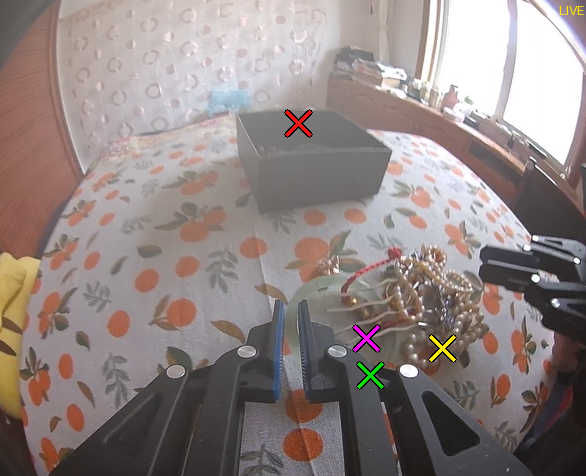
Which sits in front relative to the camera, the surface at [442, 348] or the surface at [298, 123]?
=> surface at [442, 348]
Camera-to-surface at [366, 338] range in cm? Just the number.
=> 12.8
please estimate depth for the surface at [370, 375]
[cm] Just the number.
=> 6.2
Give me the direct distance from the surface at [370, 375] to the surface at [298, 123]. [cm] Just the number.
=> 27.7
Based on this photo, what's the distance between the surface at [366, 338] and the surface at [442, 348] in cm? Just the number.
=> 5.3
